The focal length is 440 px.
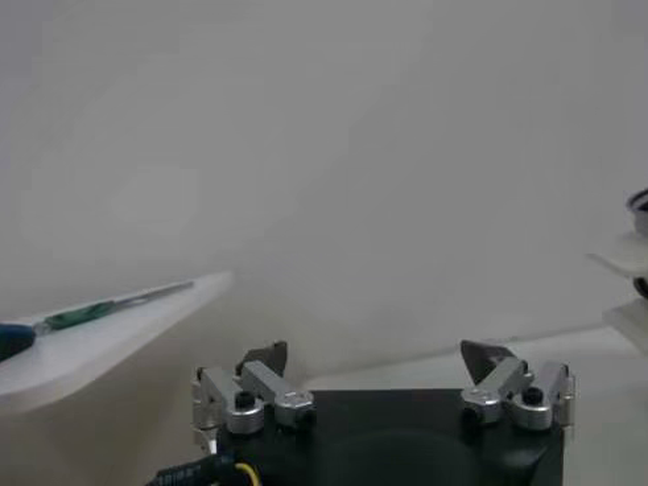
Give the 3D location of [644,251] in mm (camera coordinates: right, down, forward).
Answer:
(233, 6, 297)

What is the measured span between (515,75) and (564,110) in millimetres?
82

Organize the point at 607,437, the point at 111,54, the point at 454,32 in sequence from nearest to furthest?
the point at 607,437 < the point at 454,32 < the point at 111,54

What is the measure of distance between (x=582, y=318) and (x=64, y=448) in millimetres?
952

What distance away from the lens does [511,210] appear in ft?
1.990

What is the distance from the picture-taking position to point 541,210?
23.60 inches

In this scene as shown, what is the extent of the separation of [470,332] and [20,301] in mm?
757

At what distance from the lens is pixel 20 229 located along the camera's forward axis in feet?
2.421

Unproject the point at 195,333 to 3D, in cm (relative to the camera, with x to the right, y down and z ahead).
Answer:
(-21.1, 15.0, 73.3)

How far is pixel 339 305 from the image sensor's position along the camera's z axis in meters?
0.679

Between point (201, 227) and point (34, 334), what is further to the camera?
point (201, 227)

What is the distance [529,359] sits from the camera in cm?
57.2

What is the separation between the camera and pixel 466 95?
58.7 centimetres

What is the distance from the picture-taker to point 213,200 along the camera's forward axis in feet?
2.214

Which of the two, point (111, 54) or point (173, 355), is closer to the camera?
point (111, 54)

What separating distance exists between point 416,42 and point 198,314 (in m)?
0.530

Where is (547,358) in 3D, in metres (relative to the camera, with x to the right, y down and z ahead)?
(0.302, 0.156, 0.563)

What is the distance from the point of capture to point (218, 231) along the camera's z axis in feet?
2.246

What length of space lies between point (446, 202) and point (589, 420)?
0.324 meters

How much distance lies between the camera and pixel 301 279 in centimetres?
67.9

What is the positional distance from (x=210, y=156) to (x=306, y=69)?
0.191 metres

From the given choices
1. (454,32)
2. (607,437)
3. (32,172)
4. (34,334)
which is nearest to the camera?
(607,437)

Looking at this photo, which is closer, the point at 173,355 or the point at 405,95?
the point at 405,95
